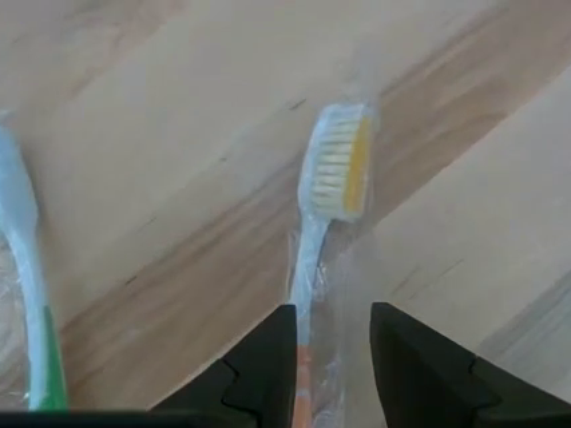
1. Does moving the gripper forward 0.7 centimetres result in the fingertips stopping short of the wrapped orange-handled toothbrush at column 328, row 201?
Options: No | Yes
Yes
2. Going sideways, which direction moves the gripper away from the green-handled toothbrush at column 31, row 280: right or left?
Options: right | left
right
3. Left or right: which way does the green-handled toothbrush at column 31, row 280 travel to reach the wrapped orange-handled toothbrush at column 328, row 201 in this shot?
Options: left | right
right
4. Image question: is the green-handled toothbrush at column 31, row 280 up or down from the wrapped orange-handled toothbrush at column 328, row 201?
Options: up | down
down
